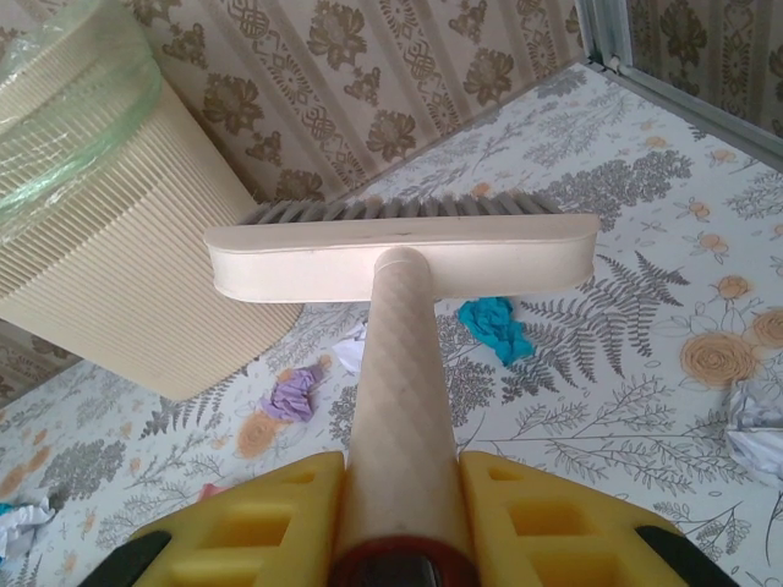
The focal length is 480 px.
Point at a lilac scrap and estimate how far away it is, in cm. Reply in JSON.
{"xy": [289, 400], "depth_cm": 41.5}
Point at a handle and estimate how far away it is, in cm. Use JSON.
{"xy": [404, 492], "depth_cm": 7.6}
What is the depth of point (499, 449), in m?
0.325
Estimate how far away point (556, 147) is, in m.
0.491
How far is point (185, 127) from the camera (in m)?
0.415
